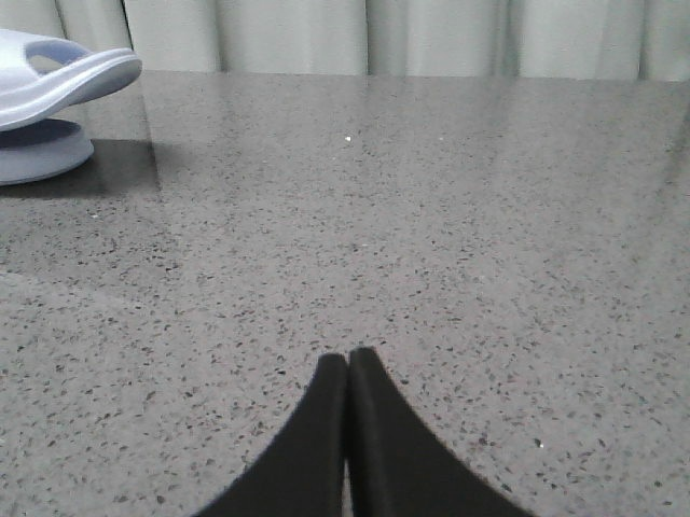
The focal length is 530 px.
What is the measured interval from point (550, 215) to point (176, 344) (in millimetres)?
213

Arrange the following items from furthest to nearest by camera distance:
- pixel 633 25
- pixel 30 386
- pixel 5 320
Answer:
pixel 633 25, pixel 5 320, pixel 30 386

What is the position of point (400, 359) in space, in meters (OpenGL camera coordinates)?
(0.020, -0.043, -0.203)

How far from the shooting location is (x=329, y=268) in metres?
0.257

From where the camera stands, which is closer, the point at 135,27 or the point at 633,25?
the point at 633,25

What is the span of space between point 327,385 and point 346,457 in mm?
14

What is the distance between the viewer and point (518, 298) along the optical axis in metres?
0.236

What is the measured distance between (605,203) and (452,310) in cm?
14.9

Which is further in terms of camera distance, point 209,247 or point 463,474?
point 209,247

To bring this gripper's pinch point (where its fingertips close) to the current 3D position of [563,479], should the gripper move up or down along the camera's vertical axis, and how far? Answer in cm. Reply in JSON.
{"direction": "down", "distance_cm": 3.8}

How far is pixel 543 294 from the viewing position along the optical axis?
238mm

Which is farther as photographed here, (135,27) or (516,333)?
(135,27)

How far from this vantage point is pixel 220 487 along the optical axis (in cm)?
15.8

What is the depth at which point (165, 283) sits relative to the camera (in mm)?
246

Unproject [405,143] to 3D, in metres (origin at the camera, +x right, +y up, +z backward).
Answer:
(0.044, 0.080, -0.406)

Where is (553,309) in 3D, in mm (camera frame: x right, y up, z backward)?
(88, -27, -229)

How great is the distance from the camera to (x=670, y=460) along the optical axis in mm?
165

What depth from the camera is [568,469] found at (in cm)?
16.2

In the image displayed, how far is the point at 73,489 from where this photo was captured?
15.7 centimetres

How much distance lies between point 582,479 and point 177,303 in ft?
0.555

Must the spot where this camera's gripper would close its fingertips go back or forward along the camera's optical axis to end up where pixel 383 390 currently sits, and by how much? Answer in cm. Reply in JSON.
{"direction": "back", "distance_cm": 2.4}

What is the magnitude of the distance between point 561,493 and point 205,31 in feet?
1.854

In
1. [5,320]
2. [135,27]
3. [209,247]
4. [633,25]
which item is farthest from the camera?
[135,27]

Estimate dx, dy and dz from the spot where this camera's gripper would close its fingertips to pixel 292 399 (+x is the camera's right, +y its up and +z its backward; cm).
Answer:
(-2.1, -2.2, -6.9)

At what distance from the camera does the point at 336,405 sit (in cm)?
8.9

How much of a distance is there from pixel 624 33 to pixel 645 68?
0.047 m

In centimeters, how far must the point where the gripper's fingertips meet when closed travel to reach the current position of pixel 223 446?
7.4
